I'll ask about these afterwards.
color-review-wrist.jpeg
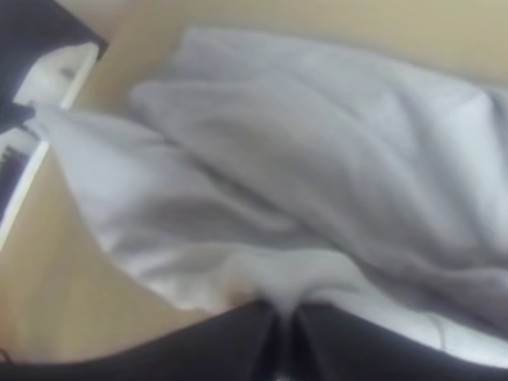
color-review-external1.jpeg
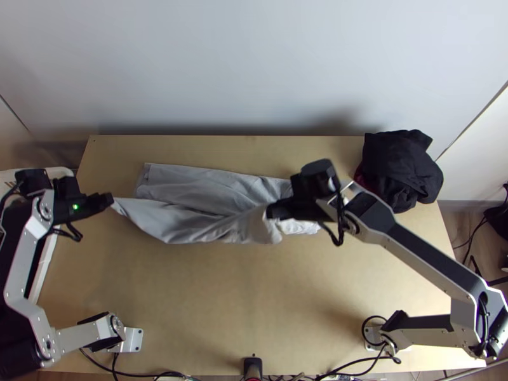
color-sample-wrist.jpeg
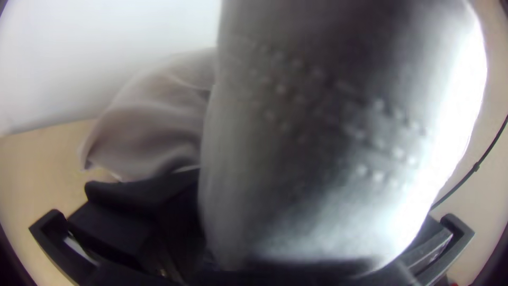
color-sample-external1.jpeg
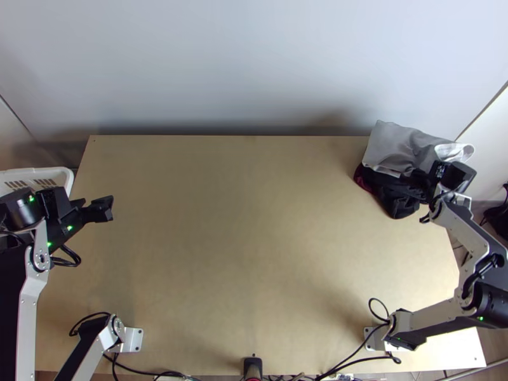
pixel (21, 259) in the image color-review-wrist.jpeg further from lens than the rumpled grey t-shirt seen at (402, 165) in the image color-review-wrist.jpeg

yes

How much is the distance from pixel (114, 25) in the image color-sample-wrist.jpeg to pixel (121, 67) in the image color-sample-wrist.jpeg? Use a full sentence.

Measured point to point, pixel (114, 25) in the image color-sample-wrist.jpeg and pixel (121, 67) in the image color-sample-wrist.jpeg are 11 centimetres apart.

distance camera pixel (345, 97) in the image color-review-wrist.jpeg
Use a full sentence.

The camera is separated from pixel (345, 97) in the image color-review-wrist.jpeg by 36 centimetres.

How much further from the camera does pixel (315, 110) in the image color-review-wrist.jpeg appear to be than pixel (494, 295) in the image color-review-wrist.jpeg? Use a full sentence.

Pixel (315, 110) in the image color-review-wrist.jpeg is more remote from the camera than pixel (494, 295) in the image color-review-wrist.jpeg by 13 centimetres.

